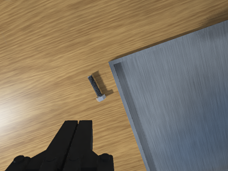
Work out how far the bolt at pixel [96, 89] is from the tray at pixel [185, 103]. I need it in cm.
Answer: About 13.4 cm apart.
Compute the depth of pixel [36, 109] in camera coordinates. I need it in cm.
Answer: It's roughly 23.9 cm from the lens.
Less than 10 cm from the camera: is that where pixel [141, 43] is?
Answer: no
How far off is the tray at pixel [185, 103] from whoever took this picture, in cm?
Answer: I'd estimate 23.5 cm.
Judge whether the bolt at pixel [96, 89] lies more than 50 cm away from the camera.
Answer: no
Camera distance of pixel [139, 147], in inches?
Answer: Around 9.6 in.
